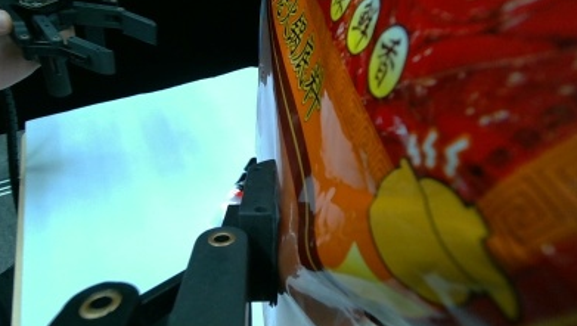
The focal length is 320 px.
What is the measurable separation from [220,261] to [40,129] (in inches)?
22.43

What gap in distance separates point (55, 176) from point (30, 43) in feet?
0.701

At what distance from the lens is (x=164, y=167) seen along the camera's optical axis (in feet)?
1.478

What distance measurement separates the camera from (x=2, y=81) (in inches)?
13.92

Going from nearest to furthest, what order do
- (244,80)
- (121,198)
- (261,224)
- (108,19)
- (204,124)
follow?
(261,224), (108,19), (121,198), (204,124), (244,80)

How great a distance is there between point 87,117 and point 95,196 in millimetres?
178

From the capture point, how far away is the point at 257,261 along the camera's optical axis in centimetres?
8.6

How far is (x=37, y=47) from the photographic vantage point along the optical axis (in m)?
0.282

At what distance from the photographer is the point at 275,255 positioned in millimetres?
86

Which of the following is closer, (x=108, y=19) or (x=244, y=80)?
(x=108, y=19)

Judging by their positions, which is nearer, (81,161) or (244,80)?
(81,161)

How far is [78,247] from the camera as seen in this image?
0.361 meters

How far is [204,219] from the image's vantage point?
0.394 metres

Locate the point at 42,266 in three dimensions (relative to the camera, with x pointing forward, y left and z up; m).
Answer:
(0.343, 0.270, -0.113)

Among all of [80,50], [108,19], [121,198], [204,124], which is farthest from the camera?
[204,124]

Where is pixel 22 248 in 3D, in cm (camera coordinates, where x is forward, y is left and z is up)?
(35.8, 30.4, -9.8)

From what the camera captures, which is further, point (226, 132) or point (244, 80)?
point (244, 80)

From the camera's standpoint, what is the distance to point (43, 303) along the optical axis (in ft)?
1.041

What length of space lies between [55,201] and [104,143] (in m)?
0.110

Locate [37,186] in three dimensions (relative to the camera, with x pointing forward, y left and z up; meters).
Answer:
(0.417, 0.334, -0.032)

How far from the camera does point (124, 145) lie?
1.567 ft

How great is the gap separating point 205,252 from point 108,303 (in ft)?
0.070

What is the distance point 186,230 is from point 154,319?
0.332m
